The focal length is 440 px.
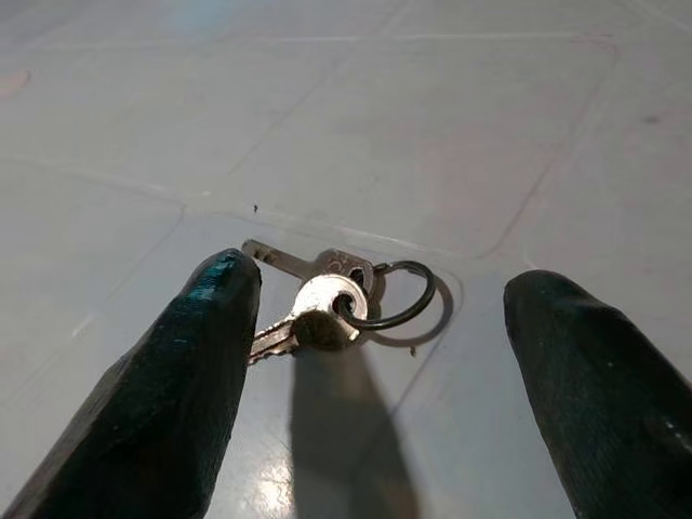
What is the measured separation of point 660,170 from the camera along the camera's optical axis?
12.6cm

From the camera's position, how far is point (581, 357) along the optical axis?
2.78 inches

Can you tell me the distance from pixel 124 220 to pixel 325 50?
0.419 ft

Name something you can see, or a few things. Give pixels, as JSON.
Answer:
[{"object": "dark ring", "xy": [403, 318]}]

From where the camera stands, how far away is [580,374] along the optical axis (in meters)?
0.071

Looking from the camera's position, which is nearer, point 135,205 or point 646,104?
point 646,104

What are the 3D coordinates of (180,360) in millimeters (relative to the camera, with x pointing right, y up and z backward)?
(-24, -15, -63)

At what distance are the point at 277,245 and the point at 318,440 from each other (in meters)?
0.065

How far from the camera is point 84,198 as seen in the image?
7.64 inches

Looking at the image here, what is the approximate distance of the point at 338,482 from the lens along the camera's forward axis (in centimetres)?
9.6

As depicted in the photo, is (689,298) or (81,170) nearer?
(689,298)

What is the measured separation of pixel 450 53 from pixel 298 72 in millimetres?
73

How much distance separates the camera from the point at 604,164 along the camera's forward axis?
0.132 m

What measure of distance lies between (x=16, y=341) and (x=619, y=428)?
0.579 ft

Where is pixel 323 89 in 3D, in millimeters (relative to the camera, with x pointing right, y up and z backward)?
(-11, 76, -198)

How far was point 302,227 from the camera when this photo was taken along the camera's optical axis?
0.481 ft

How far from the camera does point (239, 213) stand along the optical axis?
0.160 meters

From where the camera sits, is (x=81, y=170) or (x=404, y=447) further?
(x=81, y=170)
